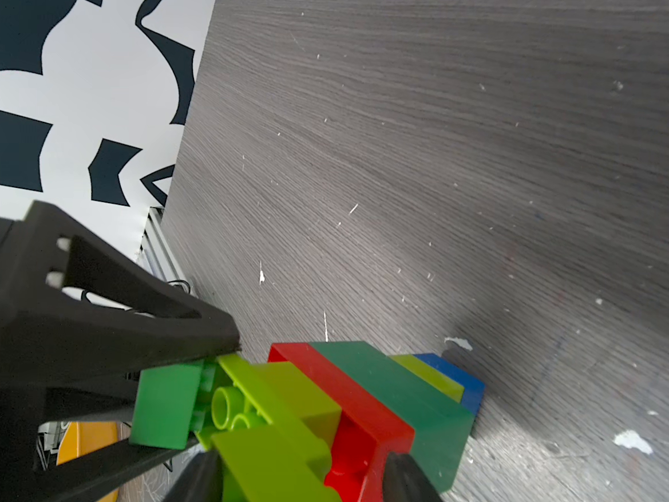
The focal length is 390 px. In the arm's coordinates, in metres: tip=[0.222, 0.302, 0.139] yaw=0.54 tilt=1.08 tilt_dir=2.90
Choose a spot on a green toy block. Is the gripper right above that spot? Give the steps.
Green toy block: pixel (439, 418)
Going straight down, the gripper lands at: (312, 471)
Offset right in the image ≈ -0.010 m (measured in the arm's xy plane; from this camera angle, the point appears right of the landing spot)
Offset up in the image ≈ 0.003 m
Image right, in the arm's axes = (cos(yaw), sin(yaw)) = (cos(0.54), sin(0.54)) = (0.858, 0.514)
Image up, in the arm's axes = (-sin(yaw), cos(yaw)) = (-0.514, 0.858)
Move = offset right × image right + offset up × image up = -0.010 × (0.858, 0.514) + 0.003 × (-0.514, 0.858) = (-0.010, -0.003) m
Goal = tip + move = (0.222, 0.302) + (-0.010, -0.003) = (0.212, 0.299) m
Length of the move = √((-0.010)² + (-0.003)²) = 0.010 m
Lined up (within 0.02 m)? 0.010 < 0.02, so yes
